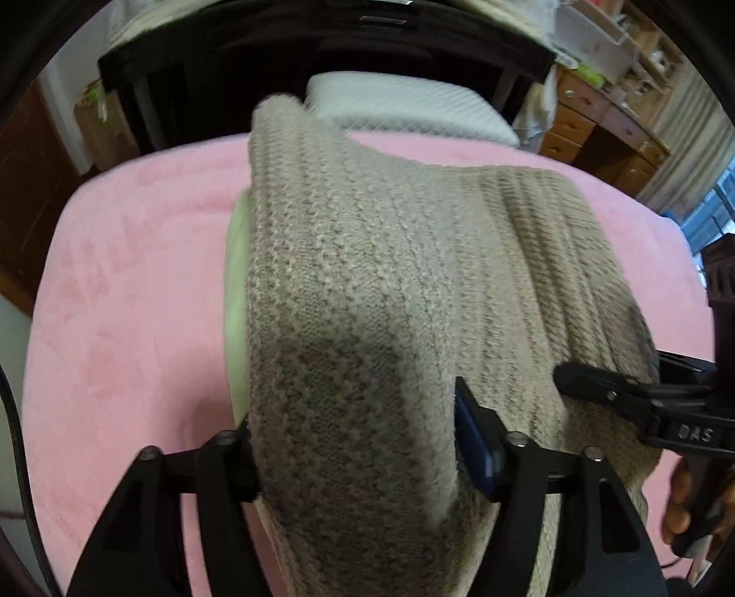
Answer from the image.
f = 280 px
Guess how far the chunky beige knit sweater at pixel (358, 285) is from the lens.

Looking through the camera, the chunky beige knit sweater at pixel (358, 285) is about 8.0 centimeters away.

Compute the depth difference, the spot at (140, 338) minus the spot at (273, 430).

With the spot at (273, 430) set to zero depth, the spot at (140, 338) sits at 12.8 centimeters.

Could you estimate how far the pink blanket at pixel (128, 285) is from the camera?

The pink blanket at pixel (128, 285) appears at a camera distance of 21.4 centimeters.

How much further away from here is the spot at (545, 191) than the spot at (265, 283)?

Behind the spot at (265, 283), at a greater camera distance, sits the spot at (545, 191), by 11.0 centimeters.

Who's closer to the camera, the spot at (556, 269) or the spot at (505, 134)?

Of the two, the spot at (556, 269) and the spot at (505, 134), the one nearest the camera is the spot at (556, 269).

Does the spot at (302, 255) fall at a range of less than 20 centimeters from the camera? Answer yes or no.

yes

